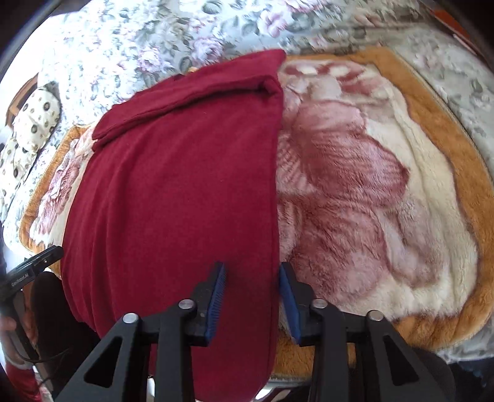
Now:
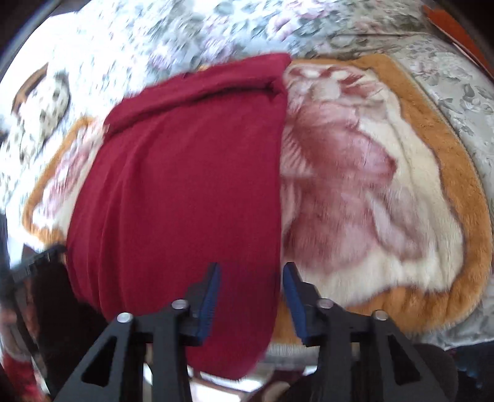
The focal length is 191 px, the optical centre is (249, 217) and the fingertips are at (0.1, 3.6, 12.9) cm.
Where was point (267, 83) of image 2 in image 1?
[260, 84]
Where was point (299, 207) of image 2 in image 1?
[300, 232]
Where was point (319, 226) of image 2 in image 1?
[323, 253]
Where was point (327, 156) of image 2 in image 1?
[331, 167]
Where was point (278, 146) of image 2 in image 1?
[274, 151]
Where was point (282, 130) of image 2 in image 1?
[278, 136]
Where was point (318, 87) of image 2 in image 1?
[317, 84]
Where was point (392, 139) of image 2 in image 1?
[402, 143]
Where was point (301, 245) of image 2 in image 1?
[303, 276]
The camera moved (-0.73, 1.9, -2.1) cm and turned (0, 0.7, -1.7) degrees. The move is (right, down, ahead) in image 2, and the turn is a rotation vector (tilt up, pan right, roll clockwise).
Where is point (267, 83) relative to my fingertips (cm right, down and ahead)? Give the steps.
In image 1: (260, 84)
Lens distortion: too large to triangulate
Depth by eye ≈ 21.7 cm
Right of the camera ≈ 2.6 cm
Down from the camera ≈ -18.7 cm
Offset = (right, down, depth) - fingertips = (2.6, -18.7, 21.7) - (0.1, 3.6, 12.9) = (2.5, -22.3, 8.8) cm
Between the fingers? no
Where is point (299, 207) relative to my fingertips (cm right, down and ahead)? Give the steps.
In image 1: (300, 232)
Lens distortion: small
With the camera's turn undone = (300, 232) rotated by (0, -0.7, 1.7) degrees = (297, 233)
Disparity in y = 233 - 207 = 26 px
Pixels from centre = 233 - 217 = 16 px
Depth = (focal length * move down - pixels from centre * move ahead) / disparity = (191 * 1.9 - 16 * (-2.1)) / 26 = (362.9 - (-33.6)) / 26 = 396.5 / 26 = 15.2 cm
Right of the camera = (x - centre x) * depth / focal length = (299 - 249) * 15.2 / 191 = 4.0 cm
Down from the camera = (y - centre y) * depth / focal length = (207 - 217) * 15.2 / 191 = -0.8 cm
Offset = (right, down, depth) - fingertips = (4.0, -0.8, 15.2) - (0.1, 3.6, 12.9) = (3.9, -4.4, 2.3) cm
Between the fingers? no
